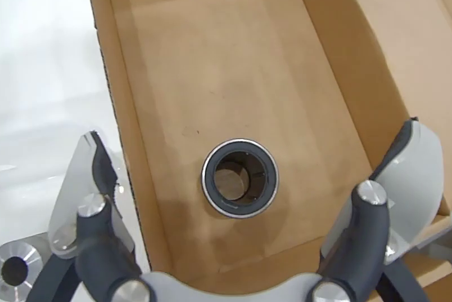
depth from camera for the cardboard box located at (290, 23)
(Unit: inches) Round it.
11 inches.
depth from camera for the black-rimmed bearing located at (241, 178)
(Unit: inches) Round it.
9 inches.
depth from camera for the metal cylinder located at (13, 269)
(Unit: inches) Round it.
6 inches.
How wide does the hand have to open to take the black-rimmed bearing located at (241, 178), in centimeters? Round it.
5 centimeters.
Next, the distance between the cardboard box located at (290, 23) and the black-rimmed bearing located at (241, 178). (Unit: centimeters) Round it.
17 centimeters.
